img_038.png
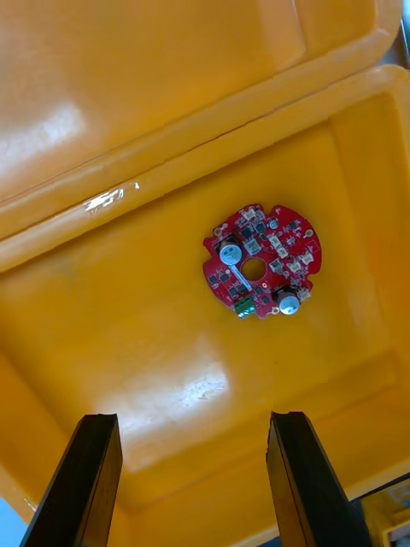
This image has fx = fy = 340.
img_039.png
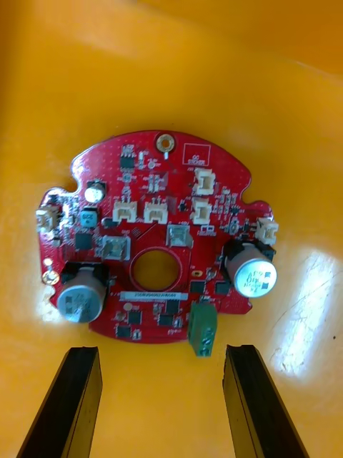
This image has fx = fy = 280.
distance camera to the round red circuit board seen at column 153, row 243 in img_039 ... 11 centimeters
